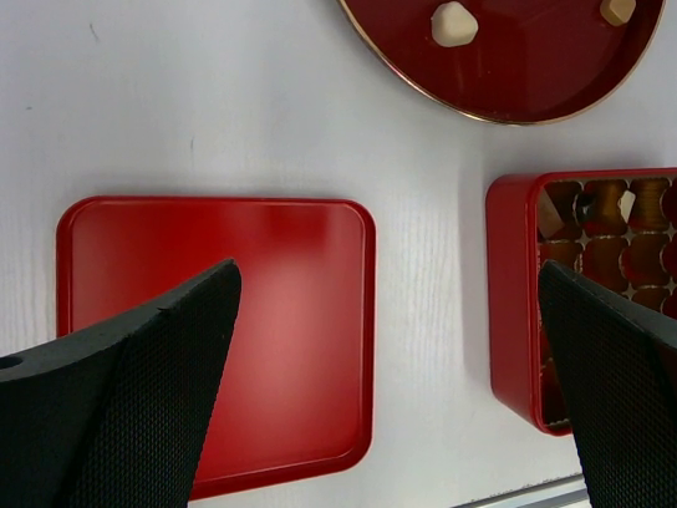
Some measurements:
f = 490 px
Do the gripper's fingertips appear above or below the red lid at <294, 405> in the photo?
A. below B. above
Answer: B. above
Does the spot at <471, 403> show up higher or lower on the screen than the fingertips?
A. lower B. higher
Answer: A. lower
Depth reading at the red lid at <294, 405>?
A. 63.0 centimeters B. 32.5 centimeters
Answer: B. 32.5 centimeters
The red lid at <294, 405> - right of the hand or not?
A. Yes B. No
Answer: B. No
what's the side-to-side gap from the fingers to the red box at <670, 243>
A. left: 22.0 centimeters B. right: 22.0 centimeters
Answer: B. right: 22.0 centimeters
